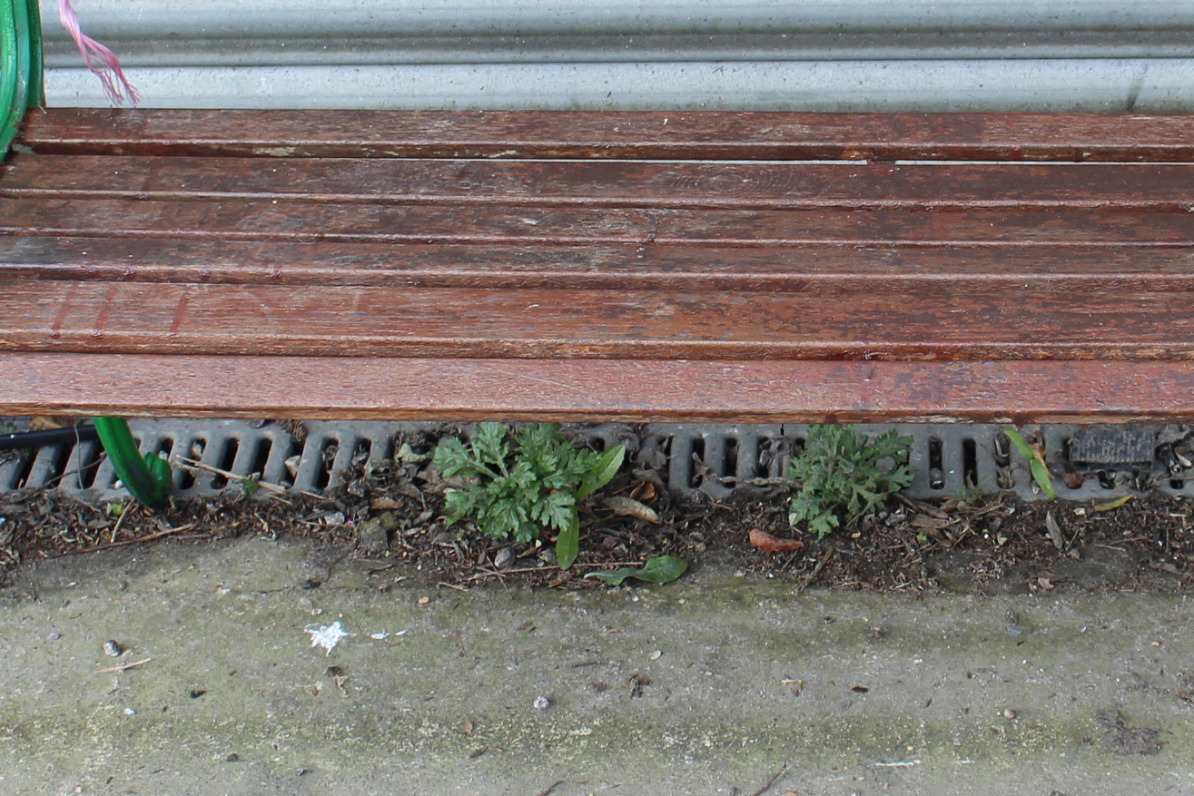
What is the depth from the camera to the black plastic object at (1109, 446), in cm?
307.6
